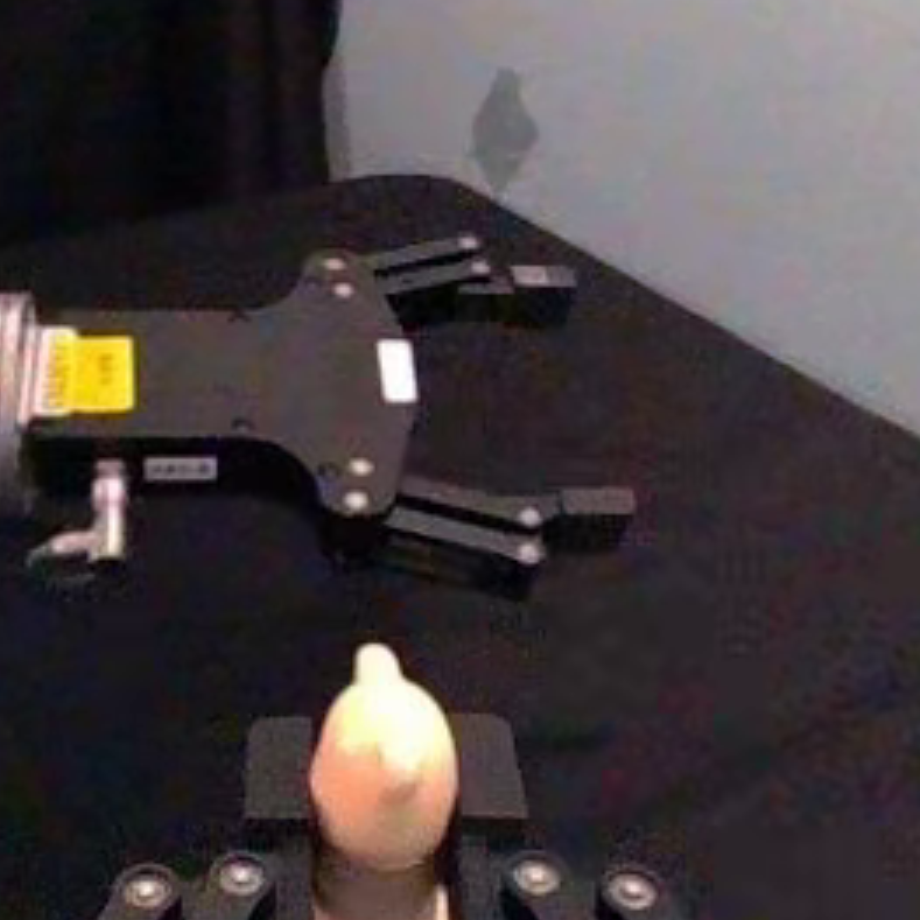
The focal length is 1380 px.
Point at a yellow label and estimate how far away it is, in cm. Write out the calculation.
Location: (92, 372)
Edges: (47, 376), (134, 376)
Apparent span = 134 - 47 = 87 px
Physical span ~ 2.2 cm
Depth = focal length * physical span / apparent span = 1380 * 2.2 / 87 = 34.9 cm
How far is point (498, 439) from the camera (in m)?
0.585
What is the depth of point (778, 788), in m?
0.400
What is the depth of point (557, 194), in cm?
77.2
